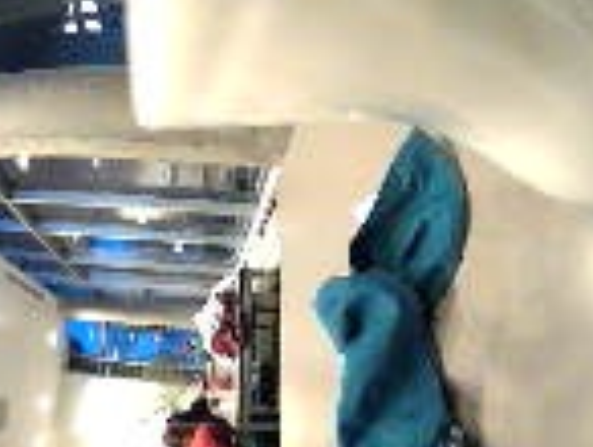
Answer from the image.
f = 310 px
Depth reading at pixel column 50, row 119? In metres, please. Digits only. 1.37
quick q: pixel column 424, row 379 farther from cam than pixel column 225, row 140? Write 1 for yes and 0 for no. 0
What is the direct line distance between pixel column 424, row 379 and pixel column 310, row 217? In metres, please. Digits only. 0.47
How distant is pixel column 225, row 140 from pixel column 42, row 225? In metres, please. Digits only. 3.42
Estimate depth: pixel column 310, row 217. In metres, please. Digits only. 0.71
